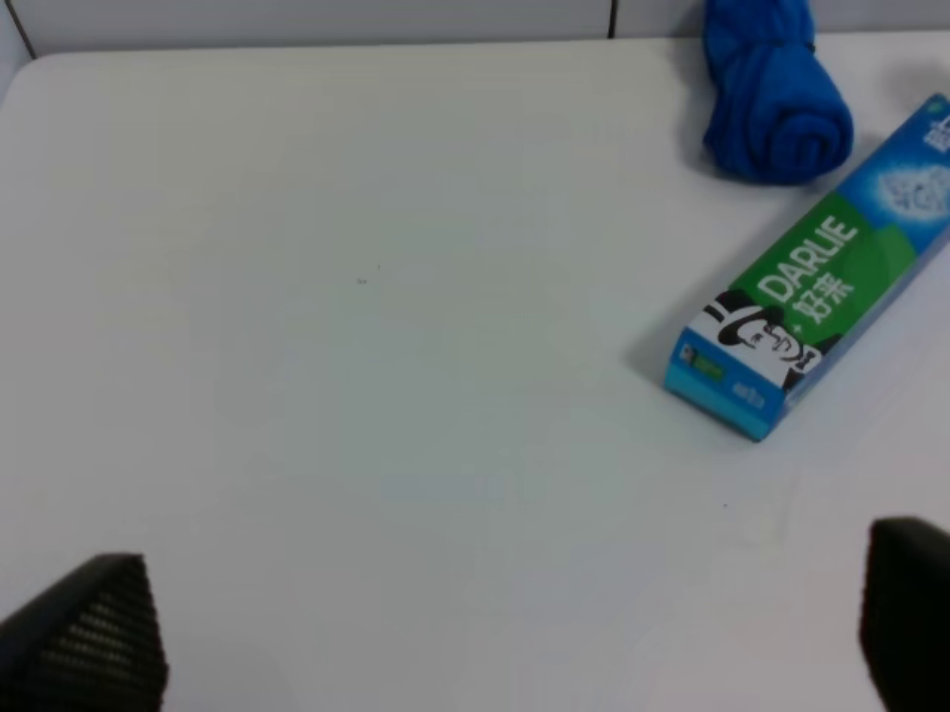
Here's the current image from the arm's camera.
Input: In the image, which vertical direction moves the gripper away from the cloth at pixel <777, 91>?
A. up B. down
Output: B
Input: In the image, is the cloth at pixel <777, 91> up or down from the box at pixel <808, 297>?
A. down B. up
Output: B
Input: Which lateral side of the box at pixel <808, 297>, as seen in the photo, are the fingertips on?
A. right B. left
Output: B
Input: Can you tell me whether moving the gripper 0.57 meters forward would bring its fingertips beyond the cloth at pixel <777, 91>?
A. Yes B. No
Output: A
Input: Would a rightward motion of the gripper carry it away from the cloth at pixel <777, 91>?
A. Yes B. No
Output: B
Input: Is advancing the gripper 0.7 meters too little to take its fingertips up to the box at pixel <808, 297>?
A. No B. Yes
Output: A
